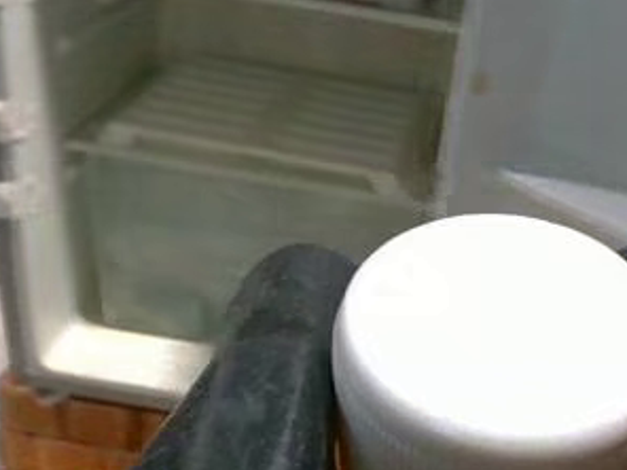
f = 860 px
Query: Which is the closer of the two, the white screw cap at (505, 392) or the surface at (473, 3)?
1. the surface at (473, 3)
2. the white screw cap at (505, 392)
Result: 2
Query: Which one is more distant from the lens: the surface at (494, 367) or the surface at (75, 236)?
1. the surface at (75, 236)
2. the surface at (494, 367)
Result: 1
Query: The surface at (49, 452) further away than the surface at (507, 384)?
1. No
2. Yes
Result: 2
